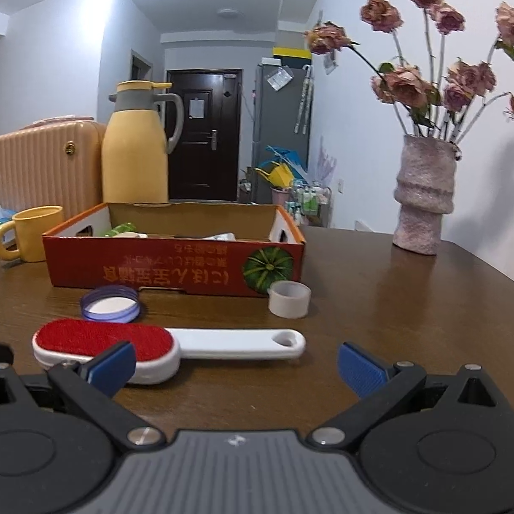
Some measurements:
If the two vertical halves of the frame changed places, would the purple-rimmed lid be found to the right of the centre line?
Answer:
yes
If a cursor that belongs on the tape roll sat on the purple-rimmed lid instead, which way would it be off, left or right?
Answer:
left
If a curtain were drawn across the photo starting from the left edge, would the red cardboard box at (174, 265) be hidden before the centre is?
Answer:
yes
